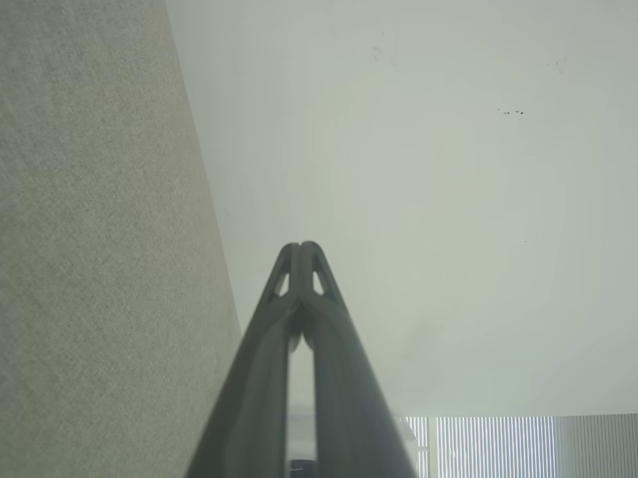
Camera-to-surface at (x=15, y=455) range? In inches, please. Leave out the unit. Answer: 5.9
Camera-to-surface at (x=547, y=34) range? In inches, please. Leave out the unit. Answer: 18.7
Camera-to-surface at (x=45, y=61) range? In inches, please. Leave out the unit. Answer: 6.1
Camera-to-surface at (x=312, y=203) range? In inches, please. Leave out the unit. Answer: 26.8
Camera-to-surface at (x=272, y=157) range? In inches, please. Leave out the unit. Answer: 24.3
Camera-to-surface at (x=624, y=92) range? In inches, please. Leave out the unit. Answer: 20.4
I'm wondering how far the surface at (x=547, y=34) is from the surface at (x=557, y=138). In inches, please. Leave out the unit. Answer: 7.3
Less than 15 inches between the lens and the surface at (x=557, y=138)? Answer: nope
